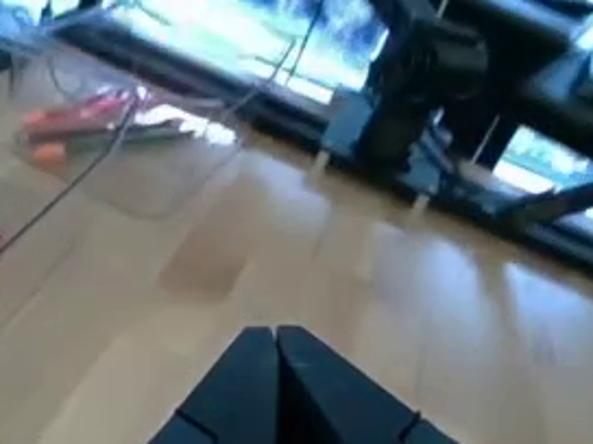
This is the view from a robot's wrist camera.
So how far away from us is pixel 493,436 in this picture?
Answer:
47.7 centimeters
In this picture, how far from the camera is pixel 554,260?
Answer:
74.7 centimeters
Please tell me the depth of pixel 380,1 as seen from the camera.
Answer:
74.5 centimeters
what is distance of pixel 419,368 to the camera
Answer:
50.8 centimeters
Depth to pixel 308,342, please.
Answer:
9.8 centimeters
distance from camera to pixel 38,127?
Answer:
56.6 centimeters
